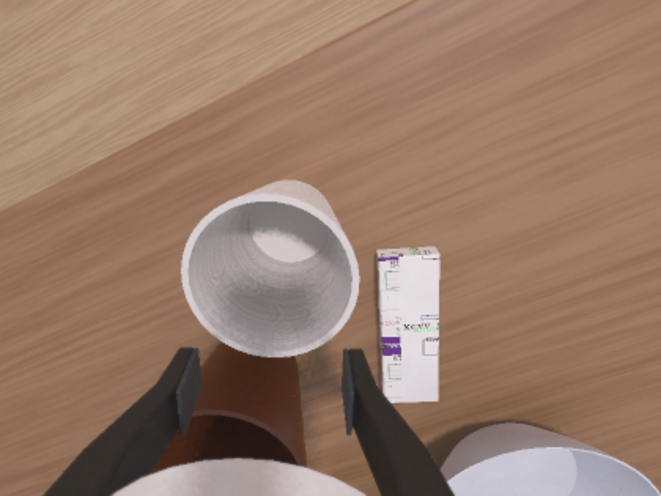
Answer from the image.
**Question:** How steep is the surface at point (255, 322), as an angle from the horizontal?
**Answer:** 82°

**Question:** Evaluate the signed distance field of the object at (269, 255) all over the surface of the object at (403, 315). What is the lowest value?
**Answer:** 2.6 centimetres

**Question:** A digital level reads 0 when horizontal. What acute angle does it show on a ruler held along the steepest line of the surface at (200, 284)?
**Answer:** 82°

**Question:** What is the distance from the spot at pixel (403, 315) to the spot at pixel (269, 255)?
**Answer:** 8.9 centimetres

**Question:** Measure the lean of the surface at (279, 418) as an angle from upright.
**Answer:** 8°

